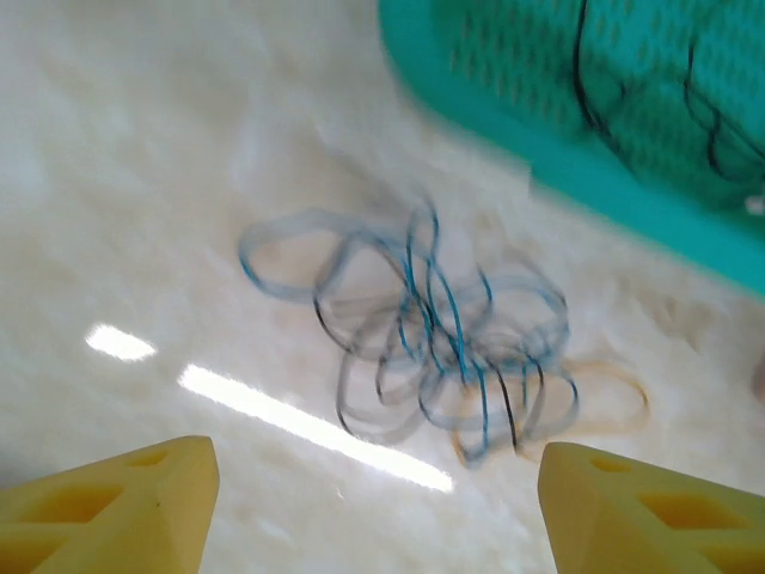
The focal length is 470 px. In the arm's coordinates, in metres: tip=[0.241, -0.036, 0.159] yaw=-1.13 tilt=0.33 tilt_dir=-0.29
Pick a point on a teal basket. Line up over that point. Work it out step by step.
Teal basket: at (487, 62)
Going straight down, the gripper lands at: (311, 297)
Offset right in the picture ~ 0.084 m
Offset up in the picture ~ 0.113 m
Picture right, in the arm's axes = (cos(yaw), sin(yaw)) = (cos(-1.13), sin(-1.13)) = (0.427, -0.904)
Picture up, in the arm's axes = (-sin(yaw), cos(yaw)) = (0.904, 0.427)
Move = offset right * picture right + offset up * picture up = 0.084 * (0.427, -0.904) + 0.113 * (0.904, 0.427) = (0.138, -0.028) m
Target = tip + move = (0.241, -0.036) + (0.138, -0.028) = (0.379, -0.064) m
Distance to move = sqrt(0.138**2 + (-0.028)**2) = 0.141 m
Lined up already (within 0.02 m)? 0.141 >= 0.02, so no
